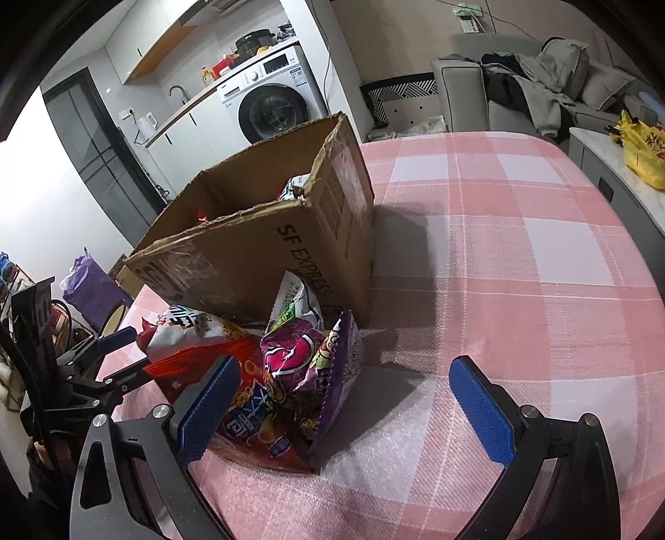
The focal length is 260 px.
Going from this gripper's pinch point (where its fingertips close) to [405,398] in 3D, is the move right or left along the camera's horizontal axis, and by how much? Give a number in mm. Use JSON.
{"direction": "right", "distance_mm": 40}

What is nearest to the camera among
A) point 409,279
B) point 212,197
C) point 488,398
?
point 488,398

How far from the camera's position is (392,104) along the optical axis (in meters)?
1.778

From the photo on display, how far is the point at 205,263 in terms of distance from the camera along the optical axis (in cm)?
16.9

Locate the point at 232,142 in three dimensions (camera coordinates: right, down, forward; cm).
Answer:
(-96.6, -125.8, 179.2)

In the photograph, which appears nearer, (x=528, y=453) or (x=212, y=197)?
(x=528, y=453)

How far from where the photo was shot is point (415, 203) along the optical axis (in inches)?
11.47

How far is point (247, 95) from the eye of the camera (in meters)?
1.340

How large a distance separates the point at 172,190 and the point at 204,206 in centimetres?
299.1

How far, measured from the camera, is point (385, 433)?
147 millimetres

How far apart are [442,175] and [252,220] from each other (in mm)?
293

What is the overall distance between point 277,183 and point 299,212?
0.700 feet

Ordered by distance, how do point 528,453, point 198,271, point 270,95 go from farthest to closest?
point 270,95 > point 198,271 > point 528,453

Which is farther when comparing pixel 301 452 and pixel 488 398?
pixel 301 452

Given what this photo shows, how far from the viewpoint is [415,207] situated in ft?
0.941

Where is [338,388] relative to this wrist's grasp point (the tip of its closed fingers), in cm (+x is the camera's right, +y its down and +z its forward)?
(-0.4, 2.2, 1.2)

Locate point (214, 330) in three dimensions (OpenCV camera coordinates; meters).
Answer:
(-0.104, 0.034, 0.184)

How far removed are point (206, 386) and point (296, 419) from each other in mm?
88

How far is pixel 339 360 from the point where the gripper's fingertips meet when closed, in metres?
0.010

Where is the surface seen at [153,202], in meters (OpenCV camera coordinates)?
(-2.234, -1.000, 2.249)

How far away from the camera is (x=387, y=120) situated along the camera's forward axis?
190.9cm

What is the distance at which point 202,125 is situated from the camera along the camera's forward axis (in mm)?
1675

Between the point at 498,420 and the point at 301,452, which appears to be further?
the point at 301,452

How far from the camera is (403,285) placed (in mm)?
221

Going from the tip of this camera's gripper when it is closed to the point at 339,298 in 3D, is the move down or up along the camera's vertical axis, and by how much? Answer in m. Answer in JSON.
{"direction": "up", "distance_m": 0.029}

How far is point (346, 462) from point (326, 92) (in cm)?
190.7

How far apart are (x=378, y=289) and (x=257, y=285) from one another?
105 mm
